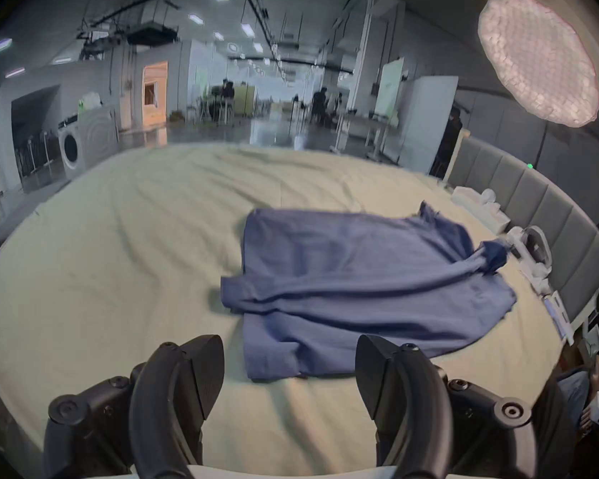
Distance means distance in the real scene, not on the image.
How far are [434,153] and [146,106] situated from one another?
7.96 metres

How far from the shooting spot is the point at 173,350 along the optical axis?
6.8 centimetres

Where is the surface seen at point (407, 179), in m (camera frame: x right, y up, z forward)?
(0.509, 0.283, 0.848)

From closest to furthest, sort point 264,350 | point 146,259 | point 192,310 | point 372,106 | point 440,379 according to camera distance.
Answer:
1. point 440,379
2. point 264,350
3. point 192,310
4. point 146,259
5. point 372,106

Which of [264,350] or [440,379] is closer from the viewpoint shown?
[440,379]

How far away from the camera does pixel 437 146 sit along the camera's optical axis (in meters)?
2.23

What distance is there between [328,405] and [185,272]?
0.23 m

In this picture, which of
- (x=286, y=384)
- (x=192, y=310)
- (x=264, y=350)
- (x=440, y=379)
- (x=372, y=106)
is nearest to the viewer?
(x=440, y=379)

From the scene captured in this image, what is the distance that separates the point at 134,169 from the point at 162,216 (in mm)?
420

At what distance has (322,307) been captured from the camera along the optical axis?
22.9 centimetres

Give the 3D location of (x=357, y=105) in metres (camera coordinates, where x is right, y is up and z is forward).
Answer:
(1.660, 3.792, 4.817)

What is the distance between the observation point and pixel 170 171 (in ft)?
1.72

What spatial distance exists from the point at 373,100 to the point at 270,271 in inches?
248.27

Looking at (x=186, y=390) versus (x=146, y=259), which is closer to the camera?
(x=186, y=390)

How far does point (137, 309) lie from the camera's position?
18.1 cm

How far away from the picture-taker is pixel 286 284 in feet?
0.80

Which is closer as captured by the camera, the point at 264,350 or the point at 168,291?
the point at 264,350

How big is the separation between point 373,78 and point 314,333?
6503 mm

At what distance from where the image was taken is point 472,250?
369 mm

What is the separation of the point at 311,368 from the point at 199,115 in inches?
267.67

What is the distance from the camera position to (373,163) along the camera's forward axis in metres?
0.95

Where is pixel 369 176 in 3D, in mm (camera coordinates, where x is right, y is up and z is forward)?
(268, 241, 727)

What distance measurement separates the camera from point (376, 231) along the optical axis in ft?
1.32
